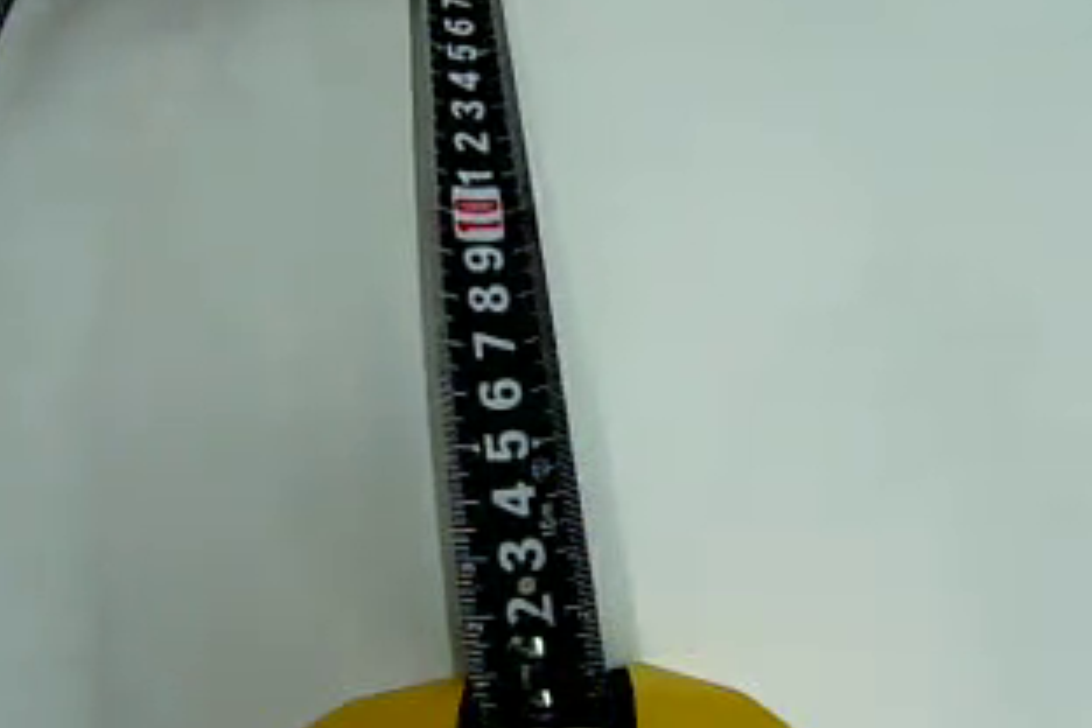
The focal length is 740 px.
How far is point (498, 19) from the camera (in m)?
0.175
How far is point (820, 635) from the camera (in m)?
0.126
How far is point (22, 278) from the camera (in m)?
0.173
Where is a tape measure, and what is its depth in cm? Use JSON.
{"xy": [533, 663], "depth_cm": 10.8}
